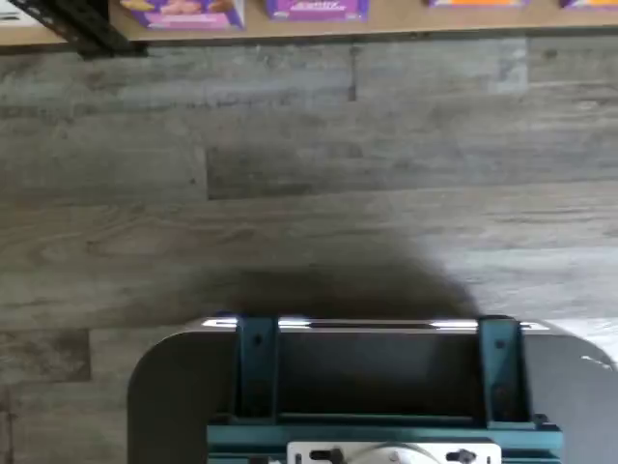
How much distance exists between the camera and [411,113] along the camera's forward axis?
0.908m

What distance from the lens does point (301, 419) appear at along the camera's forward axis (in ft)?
1.801

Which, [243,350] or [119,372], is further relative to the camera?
[119,372]

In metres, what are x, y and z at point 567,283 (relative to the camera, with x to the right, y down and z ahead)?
(0.386, 0.064, 0.904)

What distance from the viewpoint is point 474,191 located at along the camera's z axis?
0.907m

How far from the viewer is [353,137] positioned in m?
0.911

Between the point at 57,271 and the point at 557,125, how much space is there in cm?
81.6

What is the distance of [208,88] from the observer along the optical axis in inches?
36.13

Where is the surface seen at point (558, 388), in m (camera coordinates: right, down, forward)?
(0.239, 0.144, 0.581)

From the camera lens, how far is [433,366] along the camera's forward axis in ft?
1.941

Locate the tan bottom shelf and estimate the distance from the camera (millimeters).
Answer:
[406, 25], 839 millimeters

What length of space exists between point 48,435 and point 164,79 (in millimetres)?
596

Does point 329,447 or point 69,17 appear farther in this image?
point 69,17

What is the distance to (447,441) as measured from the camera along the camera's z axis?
1.714 feet

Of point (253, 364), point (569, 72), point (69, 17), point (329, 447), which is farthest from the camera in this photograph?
point (569, 72)

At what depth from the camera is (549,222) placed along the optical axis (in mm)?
904

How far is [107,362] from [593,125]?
33.23 inches

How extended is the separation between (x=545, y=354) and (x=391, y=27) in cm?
50.6

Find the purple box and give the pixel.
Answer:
[182, 12]
